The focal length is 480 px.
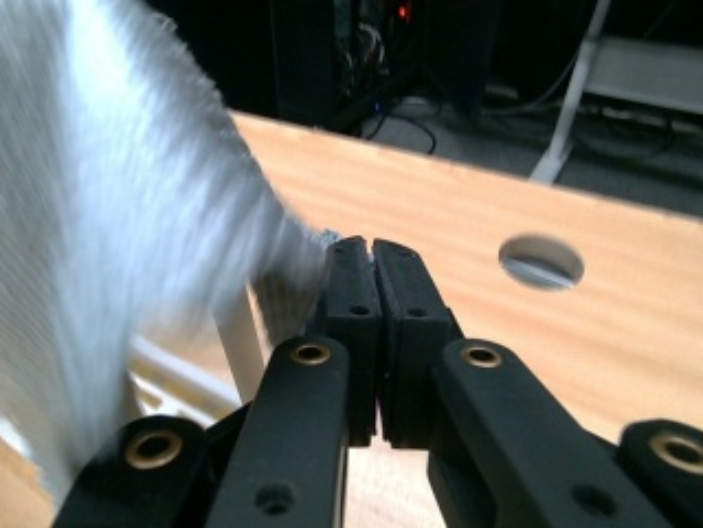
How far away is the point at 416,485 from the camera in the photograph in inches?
7.91

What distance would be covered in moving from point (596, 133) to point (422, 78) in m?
0.653

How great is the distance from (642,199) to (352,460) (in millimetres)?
1445

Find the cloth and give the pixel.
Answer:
(27,199)

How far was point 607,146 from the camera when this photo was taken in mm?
1574

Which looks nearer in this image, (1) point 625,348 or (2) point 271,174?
(1) point 625,348

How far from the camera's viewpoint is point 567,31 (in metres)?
1.567

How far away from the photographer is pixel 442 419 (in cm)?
7.4

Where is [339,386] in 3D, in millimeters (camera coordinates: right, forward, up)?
(-2, 65, -16)

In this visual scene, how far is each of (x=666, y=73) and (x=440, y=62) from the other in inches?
26.29

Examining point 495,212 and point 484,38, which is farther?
point 484,38

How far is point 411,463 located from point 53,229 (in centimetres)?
18.2

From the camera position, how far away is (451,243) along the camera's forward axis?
31.2cm

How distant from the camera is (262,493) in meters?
0.048

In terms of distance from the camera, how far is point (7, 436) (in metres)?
0.202

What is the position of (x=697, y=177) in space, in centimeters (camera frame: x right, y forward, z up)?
(101.6, 144.4, 25.5)

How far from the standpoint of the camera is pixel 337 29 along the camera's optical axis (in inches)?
59.49

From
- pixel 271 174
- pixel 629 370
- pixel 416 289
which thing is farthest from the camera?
pixel 271 174
